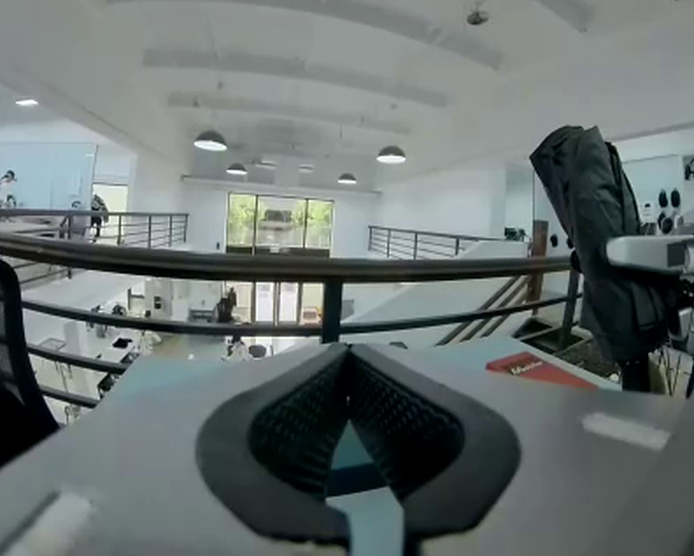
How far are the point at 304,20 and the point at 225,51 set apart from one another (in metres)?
1.434

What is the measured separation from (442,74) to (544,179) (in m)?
4.598

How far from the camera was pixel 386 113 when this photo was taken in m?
4.516

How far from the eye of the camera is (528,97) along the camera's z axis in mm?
3023

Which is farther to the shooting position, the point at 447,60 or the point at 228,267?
the point at 447,60

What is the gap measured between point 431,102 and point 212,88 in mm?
4060

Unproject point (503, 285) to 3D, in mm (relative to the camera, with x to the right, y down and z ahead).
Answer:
(1802, 140, 2854)

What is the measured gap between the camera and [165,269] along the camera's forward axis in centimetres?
68.3

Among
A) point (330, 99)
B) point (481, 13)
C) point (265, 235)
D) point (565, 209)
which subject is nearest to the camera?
point (565, 209)

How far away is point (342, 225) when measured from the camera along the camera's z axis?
6.021 m

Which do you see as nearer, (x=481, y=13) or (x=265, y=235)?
(x=481, y=13)

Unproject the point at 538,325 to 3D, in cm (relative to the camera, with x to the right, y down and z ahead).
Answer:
(247.0, 71.4, 309.2)

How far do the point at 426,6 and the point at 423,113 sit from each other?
2515 millimetres

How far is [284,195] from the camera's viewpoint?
226.49 inches

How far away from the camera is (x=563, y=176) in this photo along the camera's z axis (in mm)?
202

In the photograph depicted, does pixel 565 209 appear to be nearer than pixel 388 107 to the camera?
Yes

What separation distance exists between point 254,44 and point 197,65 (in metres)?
1.054

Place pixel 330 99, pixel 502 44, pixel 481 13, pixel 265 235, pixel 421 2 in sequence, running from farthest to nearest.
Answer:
pixel 265 235 → pixel 330 99 → pixel 502 44 → pixel 421 2 → pixel 481 13

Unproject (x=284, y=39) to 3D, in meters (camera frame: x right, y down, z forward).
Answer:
(-0.880, -3.274, 2.670)

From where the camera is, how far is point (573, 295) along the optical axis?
1262 millimetres

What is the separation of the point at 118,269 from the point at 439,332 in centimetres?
242.4

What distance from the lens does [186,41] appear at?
2.451 metres

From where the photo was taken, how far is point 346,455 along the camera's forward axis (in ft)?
1.201
